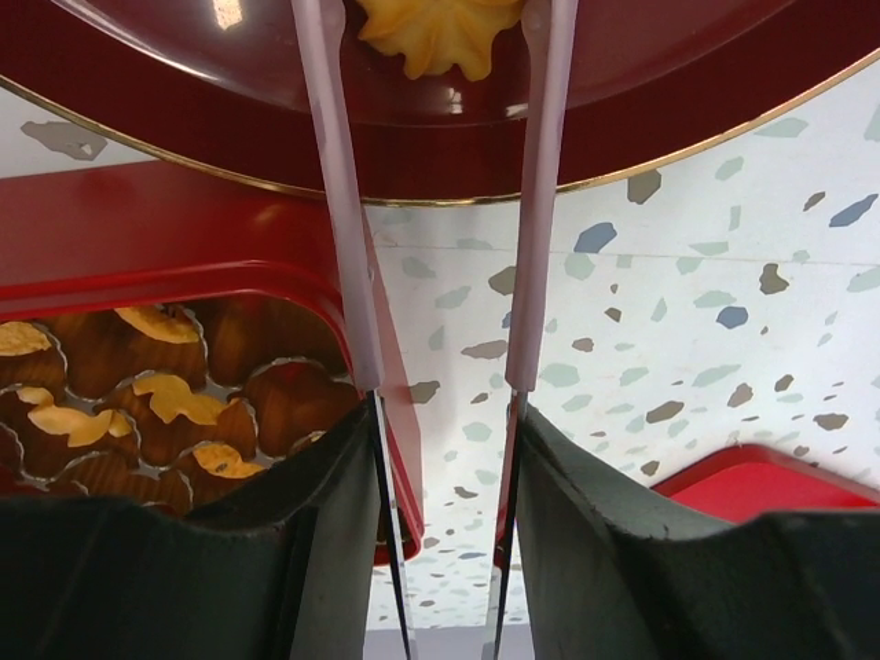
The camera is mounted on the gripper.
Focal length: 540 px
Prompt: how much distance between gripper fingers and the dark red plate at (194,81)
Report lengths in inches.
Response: 4.2 in

